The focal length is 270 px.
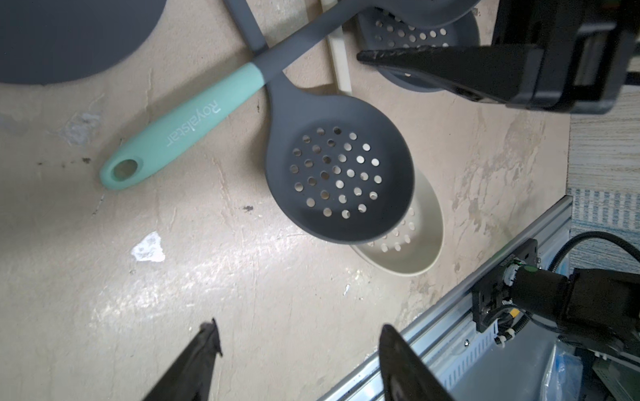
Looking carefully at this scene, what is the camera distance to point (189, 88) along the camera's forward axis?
0.149m

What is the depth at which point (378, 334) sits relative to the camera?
28.8 centimetres

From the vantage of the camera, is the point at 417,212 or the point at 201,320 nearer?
the point at 201,320

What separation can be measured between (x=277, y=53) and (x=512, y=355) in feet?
1.942

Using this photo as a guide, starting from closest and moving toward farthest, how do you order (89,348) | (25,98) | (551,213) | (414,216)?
(25,98) < (89,348) < (414,216) < (551,213)

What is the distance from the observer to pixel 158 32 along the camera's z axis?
0.135m

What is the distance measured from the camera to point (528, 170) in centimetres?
45.7

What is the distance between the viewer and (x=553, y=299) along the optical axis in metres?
0.394

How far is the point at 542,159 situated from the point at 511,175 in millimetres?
115

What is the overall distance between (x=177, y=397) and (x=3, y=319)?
13.3 centimetres

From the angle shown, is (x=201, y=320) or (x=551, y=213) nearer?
(x=201, y=320)

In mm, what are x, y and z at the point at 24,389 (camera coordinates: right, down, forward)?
(-148, 89, 129)

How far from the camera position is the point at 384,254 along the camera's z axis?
8.38 inches

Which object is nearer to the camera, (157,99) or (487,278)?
(157,99)

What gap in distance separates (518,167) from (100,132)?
516 mm

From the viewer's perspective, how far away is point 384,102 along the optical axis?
0.246 meters

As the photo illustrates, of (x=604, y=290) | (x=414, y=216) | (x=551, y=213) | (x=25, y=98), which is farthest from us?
(x=551, y=213)

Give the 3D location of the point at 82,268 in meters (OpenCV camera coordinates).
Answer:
(-0.124, 0.033, 0.134)

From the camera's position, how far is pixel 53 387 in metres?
0.136

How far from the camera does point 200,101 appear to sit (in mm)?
141

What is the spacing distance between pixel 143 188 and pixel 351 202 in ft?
0.419

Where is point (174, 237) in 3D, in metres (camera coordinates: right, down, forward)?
(-0.088, 0.021, 0.158)

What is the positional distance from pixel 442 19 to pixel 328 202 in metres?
0.167
